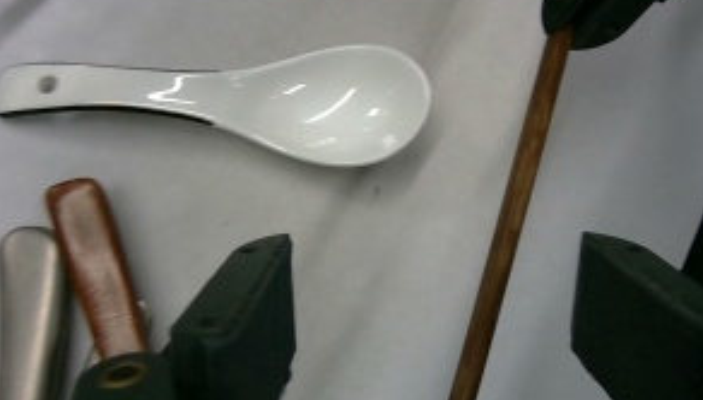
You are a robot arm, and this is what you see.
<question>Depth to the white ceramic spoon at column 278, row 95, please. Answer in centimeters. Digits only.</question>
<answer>17.3</answer>
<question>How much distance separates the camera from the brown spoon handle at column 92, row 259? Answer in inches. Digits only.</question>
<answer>6.0</answer>
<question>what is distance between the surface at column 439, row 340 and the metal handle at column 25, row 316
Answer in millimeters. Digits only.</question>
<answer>121</answer>
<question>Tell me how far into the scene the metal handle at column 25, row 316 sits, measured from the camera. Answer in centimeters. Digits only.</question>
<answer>15.0</answer>
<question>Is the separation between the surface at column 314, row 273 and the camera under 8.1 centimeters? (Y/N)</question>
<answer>N</answer>
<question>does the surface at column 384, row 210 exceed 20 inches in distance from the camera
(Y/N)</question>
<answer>N</answer>
